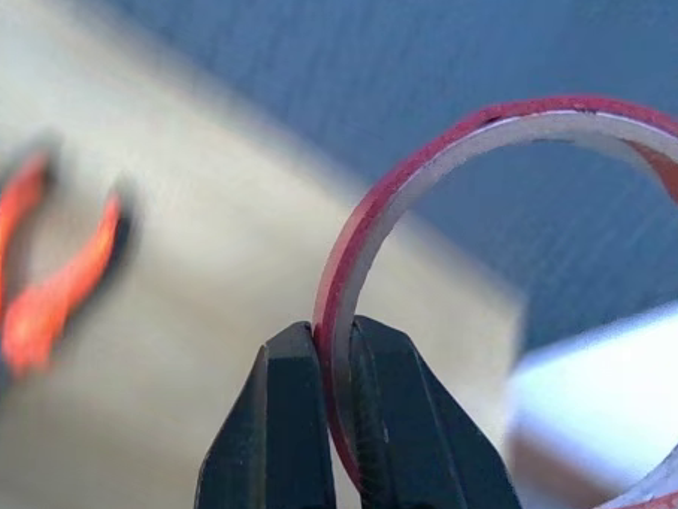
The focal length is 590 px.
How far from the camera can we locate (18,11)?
0.981ft

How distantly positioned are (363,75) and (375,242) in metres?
0.232

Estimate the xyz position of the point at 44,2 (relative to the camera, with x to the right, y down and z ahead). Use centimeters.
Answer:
(-15.5, -13.3, 30.1)

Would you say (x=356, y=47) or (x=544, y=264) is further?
(x=544, y=264)

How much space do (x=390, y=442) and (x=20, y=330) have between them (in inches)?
8.04

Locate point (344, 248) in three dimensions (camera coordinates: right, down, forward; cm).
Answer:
(0.1, -0.1, 9.4)

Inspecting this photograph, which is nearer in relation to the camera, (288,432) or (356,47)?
(288,432)

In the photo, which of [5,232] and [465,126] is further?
[5,232]

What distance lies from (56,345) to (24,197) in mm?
69

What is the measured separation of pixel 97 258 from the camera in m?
0.262

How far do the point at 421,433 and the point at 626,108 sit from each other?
0.219 ft

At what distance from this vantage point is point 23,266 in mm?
240

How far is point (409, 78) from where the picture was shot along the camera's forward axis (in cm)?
30.4

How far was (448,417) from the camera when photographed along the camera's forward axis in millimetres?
75

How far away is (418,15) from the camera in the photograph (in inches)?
11.01

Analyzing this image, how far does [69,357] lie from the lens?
0.238 metres

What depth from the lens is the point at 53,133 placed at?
280 mm
